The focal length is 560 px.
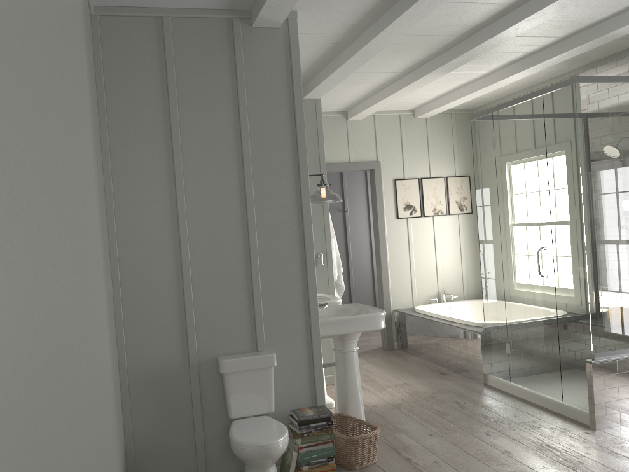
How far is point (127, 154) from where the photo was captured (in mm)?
3069

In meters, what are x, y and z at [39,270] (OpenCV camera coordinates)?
(-0.39, 0.05, 0.78)

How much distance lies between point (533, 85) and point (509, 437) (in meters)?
3.75

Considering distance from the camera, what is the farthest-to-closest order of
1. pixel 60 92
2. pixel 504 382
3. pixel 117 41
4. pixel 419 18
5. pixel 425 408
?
1. pixel 504 382
2. pixel 425 408
3. pixel 419 18
4. pixel 117 41
5. pixel 60 92

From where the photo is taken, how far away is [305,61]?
4.41 m

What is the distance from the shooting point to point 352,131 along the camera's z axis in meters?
6.49

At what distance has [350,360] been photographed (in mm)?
3839

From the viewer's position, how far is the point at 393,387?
5.11 m

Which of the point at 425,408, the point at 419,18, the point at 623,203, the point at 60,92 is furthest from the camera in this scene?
the point at 425,408

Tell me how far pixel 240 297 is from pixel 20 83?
2.57m

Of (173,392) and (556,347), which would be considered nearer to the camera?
(173,392)

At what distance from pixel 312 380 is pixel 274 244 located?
86 centimetres

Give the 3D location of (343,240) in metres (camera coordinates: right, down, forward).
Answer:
(0.39, 0.07, 7.84)

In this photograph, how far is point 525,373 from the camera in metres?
4.58

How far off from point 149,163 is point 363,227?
510cm

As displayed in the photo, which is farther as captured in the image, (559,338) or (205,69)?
(559,338)

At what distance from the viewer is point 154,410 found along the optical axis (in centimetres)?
310

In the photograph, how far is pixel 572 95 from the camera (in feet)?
12.9

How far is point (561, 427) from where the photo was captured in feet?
12.9

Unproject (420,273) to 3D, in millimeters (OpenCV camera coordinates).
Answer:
(1250, 441, 6746)

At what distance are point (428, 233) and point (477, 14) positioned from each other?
11.0 ft

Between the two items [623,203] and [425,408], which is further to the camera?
[425,408]

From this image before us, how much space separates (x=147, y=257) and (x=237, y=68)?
121 centimetres
